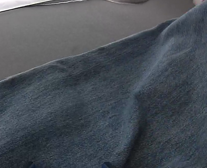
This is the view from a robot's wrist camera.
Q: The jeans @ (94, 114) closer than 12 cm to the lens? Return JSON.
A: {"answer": false}
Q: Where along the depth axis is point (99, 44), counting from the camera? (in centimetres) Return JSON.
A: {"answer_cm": 32.0}
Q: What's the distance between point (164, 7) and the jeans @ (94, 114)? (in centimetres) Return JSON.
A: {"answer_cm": 50.9}
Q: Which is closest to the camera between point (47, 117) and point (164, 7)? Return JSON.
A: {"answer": "point (47, 117)"}
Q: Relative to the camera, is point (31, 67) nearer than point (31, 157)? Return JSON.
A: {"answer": false}
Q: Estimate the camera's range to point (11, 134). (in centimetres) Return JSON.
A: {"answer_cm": 14.8}
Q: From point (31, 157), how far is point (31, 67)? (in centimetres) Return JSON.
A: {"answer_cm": 13.4}
